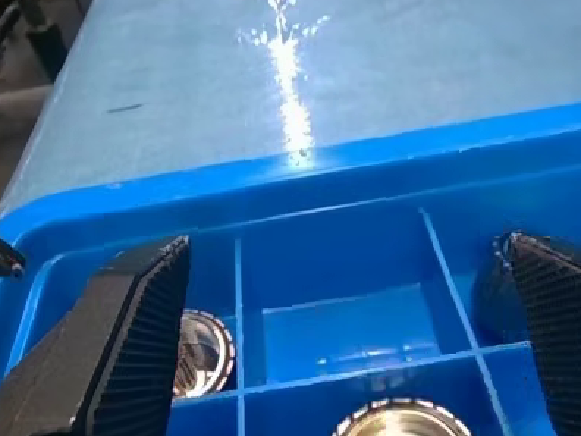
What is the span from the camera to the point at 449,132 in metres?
0.172

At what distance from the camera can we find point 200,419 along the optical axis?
15.0cm

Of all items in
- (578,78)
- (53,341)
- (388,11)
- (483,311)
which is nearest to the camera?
(53,341)

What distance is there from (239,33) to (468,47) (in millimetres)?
140

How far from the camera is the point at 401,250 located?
0.186m

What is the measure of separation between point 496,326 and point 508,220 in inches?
1.31

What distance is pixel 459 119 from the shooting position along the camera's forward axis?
269 mm

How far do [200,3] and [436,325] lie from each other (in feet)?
0.992

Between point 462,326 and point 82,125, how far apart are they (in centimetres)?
23.2

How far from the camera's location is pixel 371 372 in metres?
0.147

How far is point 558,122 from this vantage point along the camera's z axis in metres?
0.169

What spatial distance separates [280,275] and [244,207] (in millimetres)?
30

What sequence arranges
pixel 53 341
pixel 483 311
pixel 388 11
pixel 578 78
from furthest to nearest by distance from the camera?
pixel 388 11, pixel 578 78, pixel 483 311, pixel 53 341

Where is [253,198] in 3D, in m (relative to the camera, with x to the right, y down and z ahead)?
(-0.011, -0.006, 0.167)

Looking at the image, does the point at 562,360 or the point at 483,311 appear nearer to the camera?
the point at 562,360

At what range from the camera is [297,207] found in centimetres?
17.1

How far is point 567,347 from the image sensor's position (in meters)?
0.086

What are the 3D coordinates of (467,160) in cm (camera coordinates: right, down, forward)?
(5.2, -1.7, 16.8)

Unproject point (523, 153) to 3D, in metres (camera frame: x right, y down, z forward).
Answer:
(0.068, -0.019, 0.169)

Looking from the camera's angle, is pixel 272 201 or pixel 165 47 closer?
pixel 272 201

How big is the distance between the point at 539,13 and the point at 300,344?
25.2 centimetres

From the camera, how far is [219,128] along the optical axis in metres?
0.287

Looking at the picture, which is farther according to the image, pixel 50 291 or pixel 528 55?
pixel 528 55
